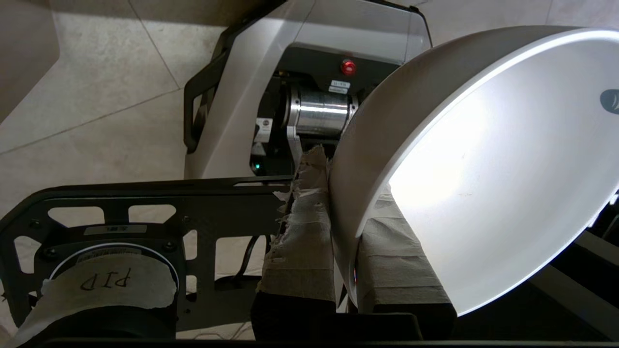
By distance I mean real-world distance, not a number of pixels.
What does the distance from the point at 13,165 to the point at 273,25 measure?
0.79 m

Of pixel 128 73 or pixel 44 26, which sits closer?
pixel 44 26

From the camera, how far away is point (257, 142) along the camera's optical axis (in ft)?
2.33

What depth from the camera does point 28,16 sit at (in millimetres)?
525

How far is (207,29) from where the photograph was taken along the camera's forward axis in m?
0.73

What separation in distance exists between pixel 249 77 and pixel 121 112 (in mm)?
426

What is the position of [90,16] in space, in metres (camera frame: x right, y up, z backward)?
(-0.461, 0.341, -0.655)

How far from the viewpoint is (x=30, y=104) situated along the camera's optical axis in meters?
0.73

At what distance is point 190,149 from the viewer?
66.9 cm

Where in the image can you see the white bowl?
[483,165]

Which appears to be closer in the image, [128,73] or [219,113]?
[219,113]

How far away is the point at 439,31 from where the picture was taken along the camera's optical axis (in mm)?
883

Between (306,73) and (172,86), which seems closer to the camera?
(306,73)

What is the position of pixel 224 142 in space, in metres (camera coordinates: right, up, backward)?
(-0.177, 0.073, -0.649)

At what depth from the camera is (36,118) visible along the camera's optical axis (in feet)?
2.46

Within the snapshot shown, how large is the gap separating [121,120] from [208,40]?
12.17 inches

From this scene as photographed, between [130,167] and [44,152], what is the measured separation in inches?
7.82

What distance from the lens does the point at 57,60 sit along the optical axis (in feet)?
2.09
